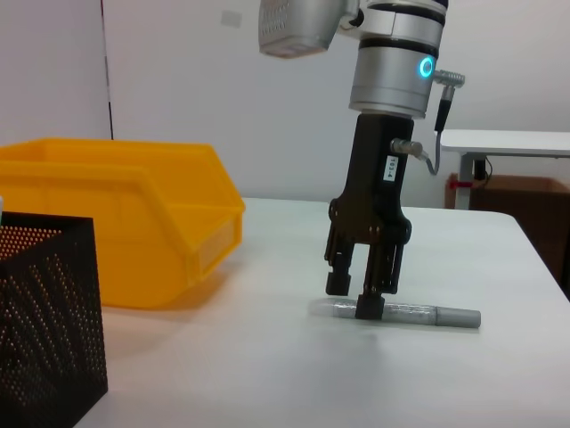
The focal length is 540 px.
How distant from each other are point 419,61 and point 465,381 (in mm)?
210

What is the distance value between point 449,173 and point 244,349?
2.48 m

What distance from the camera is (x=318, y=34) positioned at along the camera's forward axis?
1.082 ft

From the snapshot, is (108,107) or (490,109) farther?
(490,109)

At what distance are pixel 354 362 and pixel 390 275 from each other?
6.8cm

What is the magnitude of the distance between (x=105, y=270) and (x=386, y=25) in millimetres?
282

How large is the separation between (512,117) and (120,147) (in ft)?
8.02

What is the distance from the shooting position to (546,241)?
227.6 centimetres

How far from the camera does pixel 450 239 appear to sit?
63.1 centimetres

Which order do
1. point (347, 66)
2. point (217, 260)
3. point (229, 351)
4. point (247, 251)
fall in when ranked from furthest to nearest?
point (347, 66) → point (247, 251) → point (217, 260) → point (229, 351)

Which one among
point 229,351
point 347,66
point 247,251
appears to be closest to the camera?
point 229,351

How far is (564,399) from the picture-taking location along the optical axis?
1.080ft

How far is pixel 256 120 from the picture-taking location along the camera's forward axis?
82.8 centimetres

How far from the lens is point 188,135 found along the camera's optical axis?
0.85m

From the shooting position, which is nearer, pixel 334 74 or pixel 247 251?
pixel 247 251

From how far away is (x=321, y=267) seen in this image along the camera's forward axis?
0.55 m

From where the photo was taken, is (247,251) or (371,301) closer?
(371,301)

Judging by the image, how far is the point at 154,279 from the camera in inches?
16.94

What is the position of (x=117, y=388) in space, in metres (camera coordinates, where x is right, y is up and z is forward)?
(-0.100, -0.107, 0.339)

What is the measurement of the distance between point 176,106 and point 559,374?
0.66m

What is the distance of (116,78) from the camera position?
84.9cm

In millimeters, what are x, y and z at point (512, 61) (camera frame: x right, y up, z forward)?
(1078, 714, 2533)

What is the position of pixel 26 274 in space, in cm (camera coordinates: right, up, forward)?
(-11.7, -2.7, 25.3)
